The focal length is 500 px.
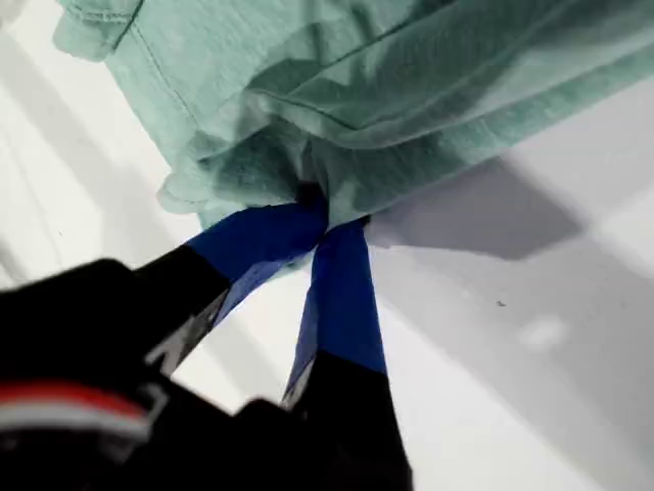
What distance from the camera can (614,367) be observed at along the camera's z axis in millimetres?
136

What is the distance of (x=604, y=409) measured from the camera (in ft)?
0.47

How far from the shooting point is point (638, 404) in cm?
13.8

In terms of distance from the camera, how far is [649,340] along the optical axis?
0.421 feet

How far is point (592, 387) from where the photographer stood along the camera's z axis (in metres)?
0.14

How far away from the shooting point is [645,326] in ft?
0.42
